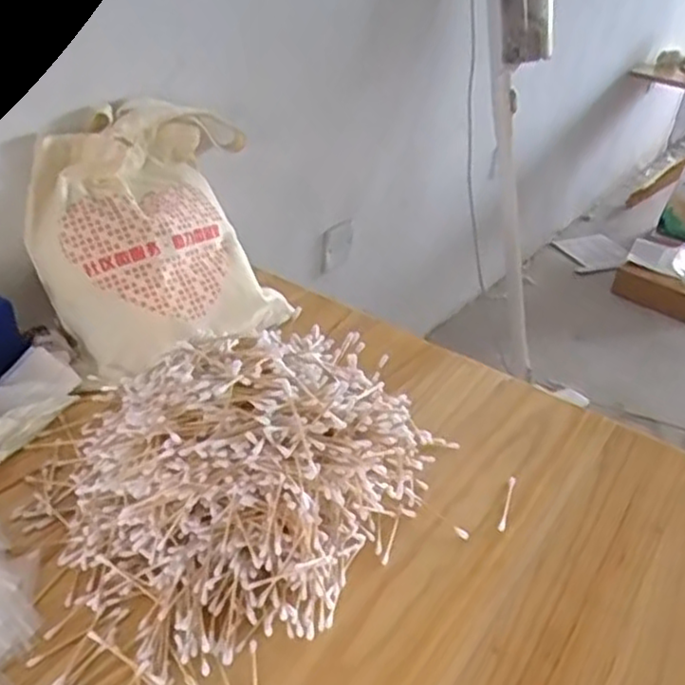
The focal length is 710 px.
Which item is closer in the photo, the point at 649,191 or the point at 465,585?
the point at 465,585

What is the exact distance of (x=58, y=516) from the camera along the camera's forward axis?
604 mm

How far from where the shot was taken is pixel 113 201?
0.76m

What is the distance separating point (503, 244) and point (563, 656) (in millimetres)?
1056

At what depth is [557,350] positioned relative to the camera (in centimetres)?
194.3

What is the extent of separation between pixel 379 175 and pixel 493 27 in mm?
369

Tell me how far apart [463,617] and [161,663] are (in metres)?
0.23

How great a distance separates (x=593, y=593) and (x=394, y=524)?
17.6 centimetres

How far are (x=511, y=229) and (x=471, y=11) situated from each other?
452 millimetres

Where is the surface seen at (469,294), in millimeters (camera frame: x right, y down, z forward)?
(292, -110, 1634)

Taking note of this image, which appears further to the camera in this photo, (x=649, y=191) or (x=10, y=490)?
(x=649, y=191)

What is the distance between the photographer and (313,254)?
1.23 m

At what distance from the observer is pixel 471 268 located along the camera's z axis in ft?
5.12

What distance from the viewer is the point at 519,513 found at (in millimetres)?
664

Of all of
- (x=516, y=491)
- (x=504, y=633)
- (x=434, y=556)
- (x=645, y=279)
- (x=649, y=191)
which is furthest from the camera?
(x=649, y=191)

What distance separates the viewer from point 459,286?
161.5 centimetres

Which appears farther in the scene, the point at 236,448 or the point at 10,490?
the point at 10,490

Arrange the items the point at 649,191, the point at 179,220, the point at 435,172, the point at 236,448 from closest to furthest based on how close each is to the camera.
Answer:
the point at 236,448 → the point at 179,220 → the point at 435,172 → the point at 649,191

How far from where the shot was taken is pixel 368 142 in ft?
4.57

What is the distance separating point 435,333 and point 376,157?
510mm

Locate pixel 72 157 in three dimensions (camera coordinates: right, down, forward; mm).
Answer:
(-290, -198, 762)

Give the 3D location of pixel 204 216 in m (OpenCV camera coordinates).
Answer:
(-0.160, -0.146, 0.823)

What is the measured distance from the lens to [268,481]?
1.733ft
